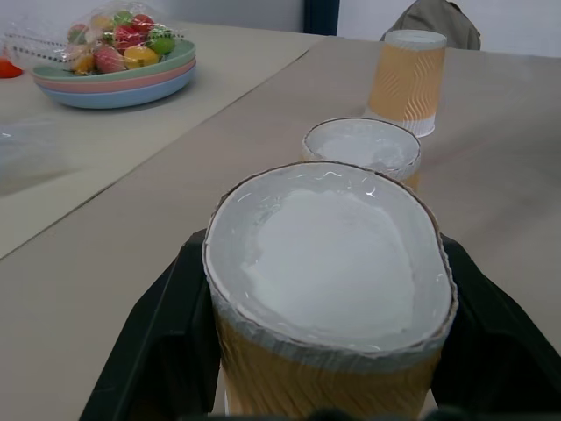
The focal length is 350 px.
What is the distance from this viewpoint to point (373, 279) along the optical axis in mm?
68

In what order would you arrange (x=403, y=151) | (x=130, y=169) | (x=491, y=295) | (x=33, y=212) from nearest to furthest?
(x=491, y=295) → (x=403, y=151) → (x=33, y=212) → (x=130, y=169)

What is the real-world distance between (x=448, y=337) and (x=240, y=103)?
0.38 meters

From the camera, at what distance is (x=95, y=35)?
40.7cm

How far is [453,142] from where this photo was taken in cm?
32.3

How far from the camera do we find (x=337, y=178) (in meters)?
0.09

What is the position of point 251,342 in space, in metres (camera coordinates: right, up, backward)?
(-0.005, -0.023, -0.060)

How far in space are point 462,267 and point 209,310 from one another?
1.98 inches

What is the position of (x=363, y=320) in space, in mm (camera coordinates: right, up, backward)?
(15, -20, -62)

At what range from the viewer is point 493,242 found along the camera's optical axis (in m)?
0.22

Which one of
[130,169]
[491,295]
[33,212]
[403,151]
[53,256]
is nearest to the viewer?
[491,295]

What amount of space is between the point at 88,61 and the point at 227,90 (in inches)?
6.39

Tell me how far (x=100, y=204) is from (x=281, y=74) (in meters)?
0.32

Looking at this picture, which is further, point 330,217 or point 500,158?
point 500,158

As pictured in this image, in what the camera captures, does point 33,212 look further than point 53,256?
Yes

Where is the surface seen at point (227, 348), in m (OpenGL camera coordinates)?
(-0.010, -0.027, -0.067)

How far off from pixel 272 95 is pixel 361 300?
39.5 centimetres

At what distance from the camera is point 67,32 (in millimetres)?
432

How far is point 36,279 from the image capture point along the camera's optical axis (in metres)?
0.20

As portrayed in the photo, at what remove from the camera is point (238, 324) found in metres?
0.06

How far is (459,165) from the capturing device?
11.49 inches

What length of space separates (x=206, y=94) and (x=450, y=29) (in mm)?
929

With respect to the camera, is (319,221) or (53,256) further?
(53,256)
